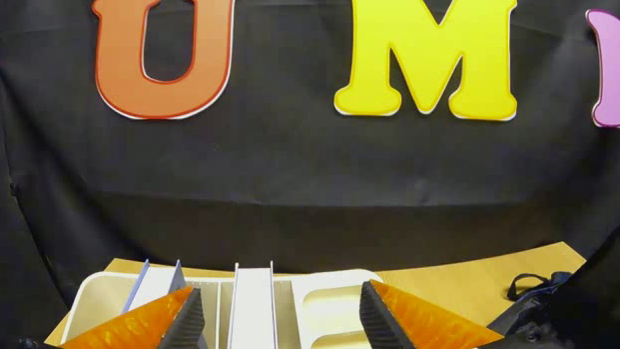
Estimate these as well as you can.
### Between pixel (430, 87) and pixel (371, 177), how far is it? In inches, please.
8.0 inches or so.

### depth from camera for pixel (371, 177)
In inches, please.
That's 21.3 inches.

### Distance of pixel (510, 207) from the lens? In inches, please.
Close to 22.0 inches.

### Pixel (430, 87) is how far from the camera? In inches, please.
That's 19.2 inches.

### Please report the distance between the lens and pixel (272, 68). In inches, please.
It's about 19.2 inches away.

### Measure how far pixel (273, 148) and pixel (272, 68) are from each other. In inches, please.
It comes to 6.0 inches.

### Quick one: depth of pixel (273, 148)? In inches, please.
I'd estimate 20.7 inches.

